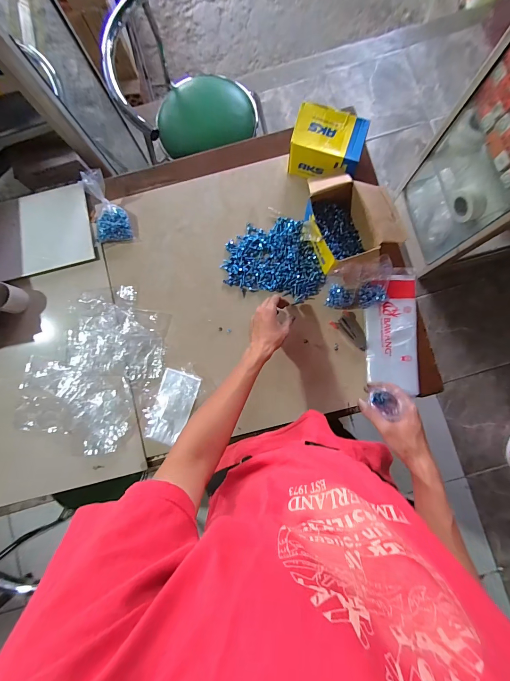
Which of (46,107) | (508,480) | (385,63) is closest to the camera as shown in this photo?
(46,107)

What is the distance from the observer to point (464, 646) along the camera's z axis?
20.1 cm

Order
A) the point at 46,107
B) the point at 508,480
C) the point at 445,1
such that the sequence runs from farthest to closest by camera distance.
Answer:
the point at 445,1 → the point at 508,480 → the point at 46,107

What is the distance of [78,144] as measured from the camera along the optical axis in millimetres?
691

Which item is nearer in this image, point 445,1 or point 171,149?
point 171,149

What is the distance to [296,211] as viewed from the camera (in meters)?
0.704

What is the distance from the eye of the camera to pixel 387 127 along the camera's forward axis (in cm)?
150.2

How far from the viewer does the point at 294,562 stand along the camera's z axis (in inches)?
9.18

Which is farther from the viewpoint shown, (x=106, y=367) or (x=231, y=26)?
(x=231, y=26)

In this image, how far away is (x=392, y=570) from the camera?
257mm

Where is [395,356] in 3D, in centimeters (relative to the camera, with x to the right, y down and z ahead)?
(30.3, 3.3, 67.0)

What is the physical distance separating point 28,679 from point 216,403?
323 mm

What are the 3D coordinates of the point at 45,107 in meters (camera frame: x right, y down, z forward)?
(-0.404, -0.449, 0.594)

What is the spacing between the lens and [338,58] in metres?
1.552

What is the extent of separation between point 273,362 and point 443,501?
0.386 m

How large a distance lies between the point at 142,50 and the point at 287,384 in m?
2.210

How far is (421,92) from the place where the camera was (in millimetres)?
1512

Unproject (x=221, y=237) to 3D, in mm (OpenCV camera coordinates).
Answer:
(-76, -235, 705)

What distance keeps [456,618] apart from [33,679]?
257 millimetres

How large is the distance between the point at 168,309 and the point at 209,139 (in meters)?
0.725

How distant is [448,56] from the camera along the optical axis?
155.5 cm

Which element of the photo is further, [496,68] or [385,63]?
[385,63]

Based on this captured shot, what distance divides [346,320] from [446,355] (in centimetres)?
101.7
